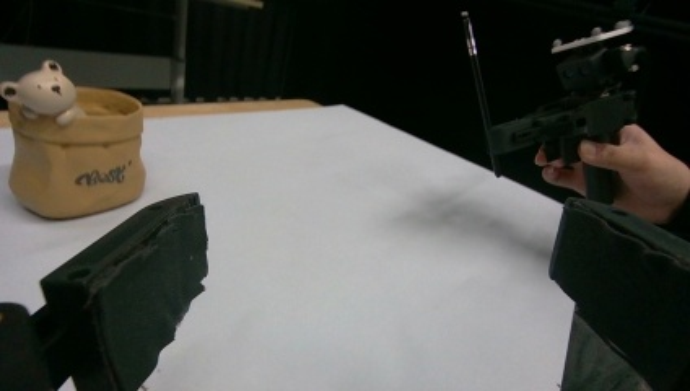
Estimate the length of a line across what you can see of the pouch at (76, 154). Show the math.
Real size ≈ 9.7 cm
Edges: (69, 78), (83, 215)
Size in the image = √((83 − 69)² + (215 − 78)²) = 138 px
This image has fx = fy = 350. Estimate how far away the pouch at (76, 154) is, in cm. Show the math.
Depth = focal length × real size ÷ size in the image = 350 × 9.7 ÷ 138 = 24.6 cm
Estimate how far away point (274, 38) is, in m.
2.508
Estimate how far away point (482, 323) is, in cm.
27.3
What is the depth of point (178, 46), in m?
1.621
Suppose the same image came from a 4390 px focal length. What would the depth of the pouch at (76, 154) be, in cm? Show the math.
Depth = focal length × real size ÷ size in the image = 4390 × 9.7 ÷ 138 = 308.6 cm
